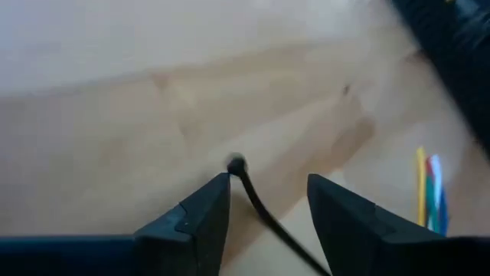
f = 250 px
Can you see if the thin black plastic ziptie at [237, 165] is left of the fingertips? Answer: yes
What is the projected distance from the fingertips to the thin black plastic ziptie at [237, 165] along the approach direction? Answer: around 1.6cm
